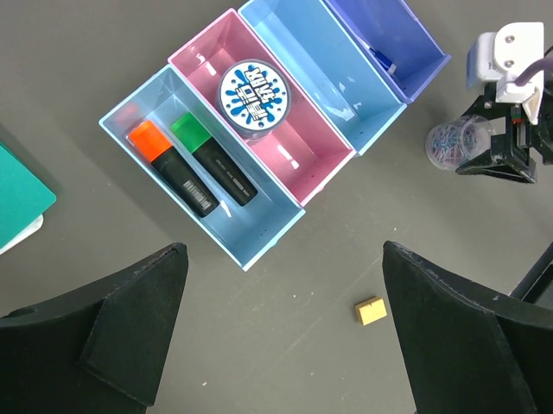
Input: Determine whether the light blue bin near (x=260, y=249) is positioned farther from the camera than the tiny tan block near (x=371, y=310). True or false?
Output: False.
Input: distance from the round blue-patterned tin near (x=254, y=94) to the light blue bin near (x=260, y=249) (centimetres)?
Output: Approx. 13.3cm.
Input: Along the viewing direction, how far away is the round blue-patterned tin near (x=254, y=94) (centimetres)?
Output: Approx. 28.8cm.
Input: Assess if the spot at pixel (x=508, y=260) is at a larger distance from the camera than the spot at pixel (x=190, y=76). True or false?
Output: True.
Input: Find the distance between the pink bin near (x=312, y=146) and the camera. [centimetres]
Output: Approx. 36.6cm.
Input: Say how far the pink bin near (x=312, y=146) is from the tiny tan block near (x=371, y=310). [centimetres]
Output: Approx. 20.2cm.
Input: i need the depth for the spot at pixel (x=356, y=361)
[centimetres]
Output: Approx. 39.9cm.
